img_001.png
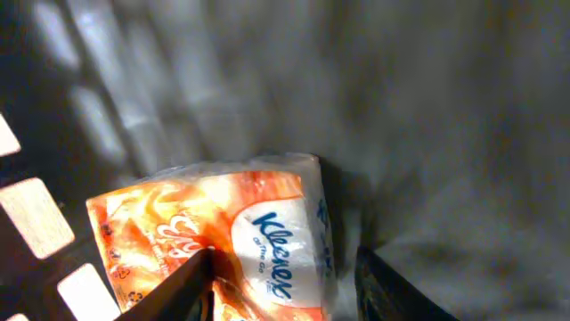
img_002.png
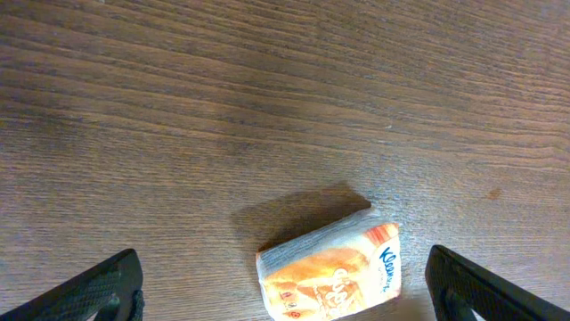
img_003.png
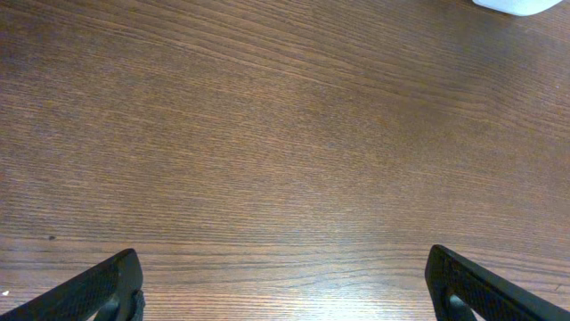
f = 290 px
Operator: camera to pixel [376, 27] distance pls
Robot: Around 25.6 cm.
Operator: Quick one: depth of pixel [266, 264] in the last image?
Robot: Close to 23.1 cm.
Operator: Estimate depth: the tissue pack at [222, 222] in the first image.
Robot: It's roughly 8.2 cm from the lens.
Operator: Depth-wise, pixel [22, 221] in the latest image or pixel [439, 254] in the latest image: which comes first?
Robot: Pixel [439, 254] in the latest image is the nearer one.
